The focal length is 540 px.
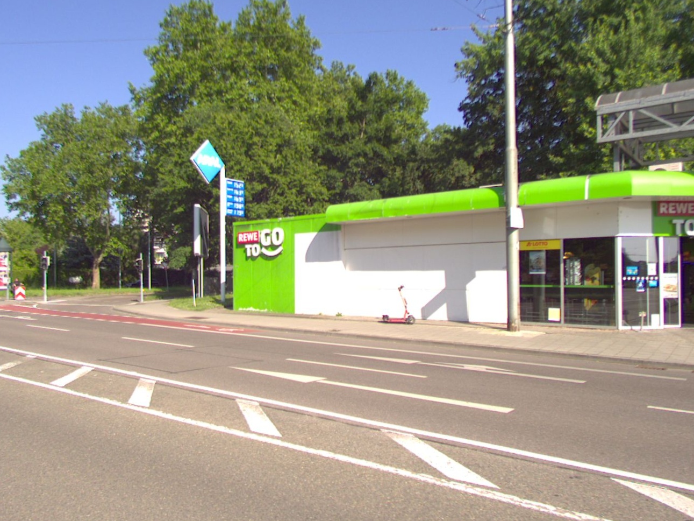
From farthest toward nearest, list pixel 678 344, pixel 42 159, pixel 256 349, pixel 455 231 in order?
pixel 42 159 → pixel 455 231 → pixel 678 344 → pixel 256 349

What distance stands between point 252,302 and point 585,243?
12886 millimetres

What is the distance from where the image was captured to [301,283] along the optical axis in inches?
815

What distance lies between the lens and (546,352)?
40.5ft

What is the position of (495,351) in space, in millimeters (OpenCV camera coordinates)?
(3479, 2085, 12979)

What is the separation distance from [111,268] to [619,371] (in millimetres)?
73247

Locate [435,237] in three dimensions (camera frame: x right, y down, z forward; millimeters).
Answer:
(2823, -719, 17701)

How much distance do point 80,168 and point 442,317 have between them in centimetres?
4249

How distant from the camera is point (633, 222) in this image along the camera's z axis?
48.3ft

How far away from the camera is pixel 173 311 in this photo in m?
25.0

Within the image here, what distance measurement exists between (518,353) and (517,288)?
306 centimetres

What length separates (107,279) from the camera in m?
71.5

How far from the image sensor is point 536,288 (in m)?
16.5

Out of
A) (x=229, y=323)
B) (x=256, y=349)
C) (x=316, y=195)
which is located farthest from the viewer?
(x=316, y=195)

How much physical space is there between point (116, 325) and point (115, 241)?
128 feet

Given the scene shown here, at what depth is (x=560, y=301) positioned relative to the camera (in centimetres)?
1539

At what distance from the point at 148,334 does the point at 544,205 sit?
38.8ft

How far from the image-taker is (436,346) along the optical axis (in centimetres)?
1365

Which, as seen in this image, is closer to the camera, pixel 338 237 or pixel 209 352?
pixel 209 352

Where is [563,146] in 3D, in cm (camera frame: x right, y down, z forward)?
(1126, -576, 2923)

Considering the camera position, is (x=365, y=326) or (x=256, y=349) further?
(x=365, y=326)

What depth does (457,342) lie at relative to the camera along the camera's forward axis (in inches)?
533

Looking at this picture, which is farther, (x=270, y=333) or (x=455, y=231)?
(x=455, y=231)
